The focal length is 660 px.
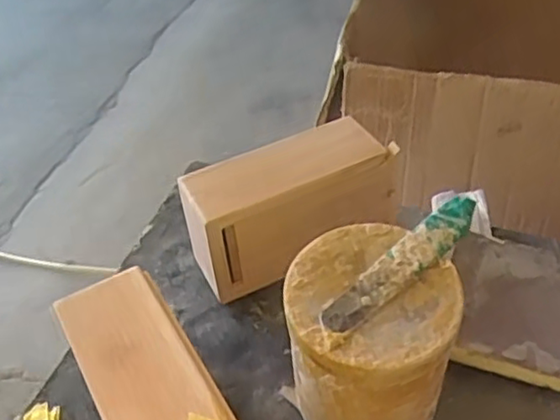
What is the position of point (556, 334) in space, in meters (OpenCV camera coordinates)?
(0.159, 0.072, 0.377)

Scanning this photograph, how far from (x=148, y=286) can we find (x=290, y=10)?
1045 millimetres

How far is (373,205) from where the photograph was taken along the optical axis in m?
0.429

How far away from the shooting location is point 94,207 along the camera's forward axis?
102.6cm

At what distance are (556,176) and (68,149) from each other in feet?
2.484

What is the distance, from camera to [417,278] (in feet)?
1.027

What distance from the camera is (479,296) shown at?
0.399 metres

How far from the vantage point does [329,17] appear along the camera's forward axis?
1347mm

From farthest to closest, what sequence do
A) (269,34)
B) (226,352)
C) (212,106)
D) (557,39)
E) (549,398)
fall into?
(269,34)
(212,106)
(557,39)
(226,352)
(549,398)

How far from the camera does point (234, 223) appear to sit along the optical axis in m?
0.387

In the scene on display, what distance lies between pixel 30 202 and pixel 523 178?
73.5 centimetres

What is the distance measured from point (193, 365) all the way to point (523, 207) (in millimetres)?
433

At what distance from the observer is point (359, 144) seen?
1.339ft

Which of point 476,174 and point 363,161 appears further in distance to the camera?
point 476,174

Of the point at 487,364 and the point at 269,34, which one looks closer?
the point at 487,364

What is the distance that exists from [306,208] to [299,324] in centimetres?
11.4

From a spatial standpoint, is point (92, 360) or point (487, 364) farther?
point (487, 364)

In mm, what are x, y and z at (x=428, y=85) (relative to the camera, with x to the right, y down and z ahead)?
(138, -116, 610)

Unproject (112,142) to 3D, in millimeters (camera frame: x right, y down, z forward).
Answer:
(-272, -110, 1068)

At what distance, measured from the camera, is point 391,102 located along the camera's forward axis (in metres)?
0.632

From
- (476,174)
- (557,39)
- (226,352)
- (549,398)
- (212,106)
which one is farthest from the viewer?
(212,106)

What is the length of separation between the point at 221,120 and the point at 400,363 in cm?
86.2

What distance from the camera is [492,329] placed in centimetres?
37.9
